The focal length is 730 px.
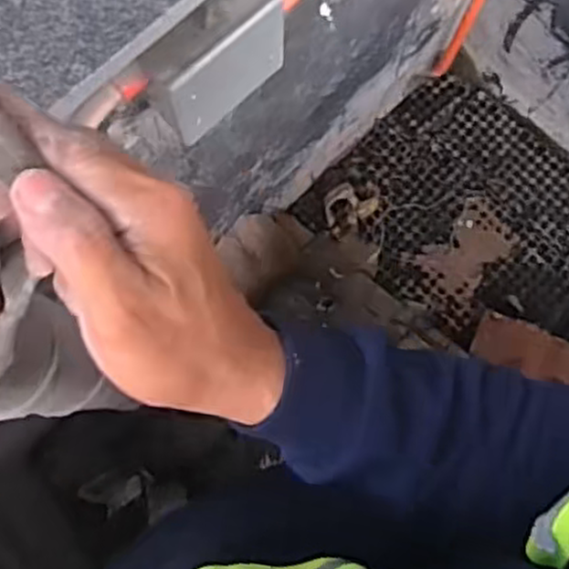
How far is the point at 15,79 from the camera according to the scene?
0.420 metres

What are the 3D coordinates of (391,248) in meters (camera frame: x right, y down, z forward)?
(0.227, -0.080, 1.550)

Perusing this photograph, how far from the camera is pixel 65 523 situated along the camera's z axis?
1.226 m

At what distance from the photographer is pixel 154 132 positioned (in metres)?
0.708

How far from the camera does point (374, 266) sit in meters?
1.530

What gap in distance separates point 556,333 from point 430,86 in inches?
23.19

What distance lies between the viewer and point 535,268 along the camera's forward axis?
1551mm

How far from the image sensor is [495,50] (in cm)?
144.9

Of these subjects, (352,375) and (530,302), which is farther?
(530,302)

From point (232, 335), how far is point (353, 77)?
0.918 meters

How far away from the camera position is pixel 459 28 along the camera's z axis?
1336 mm

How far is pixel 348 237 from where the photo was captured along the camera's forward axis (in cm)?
153.0

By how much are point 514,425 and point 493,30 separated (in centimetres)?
125.3

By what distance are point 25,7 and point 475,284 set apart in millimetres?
1266

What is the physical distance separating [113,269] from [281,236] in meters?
1.165

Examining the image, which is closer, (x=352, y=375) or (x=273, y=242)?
(x=352, y=375)

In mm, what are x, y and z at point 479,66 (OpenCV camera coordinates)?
(431, -482, 1554)

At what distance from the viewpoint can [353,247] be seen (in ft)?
5.021

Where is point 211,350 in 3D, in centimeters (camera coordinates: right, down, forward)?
(-2.7, 2.3, 28.0)

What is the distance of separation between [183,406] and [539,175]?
145.0 cm
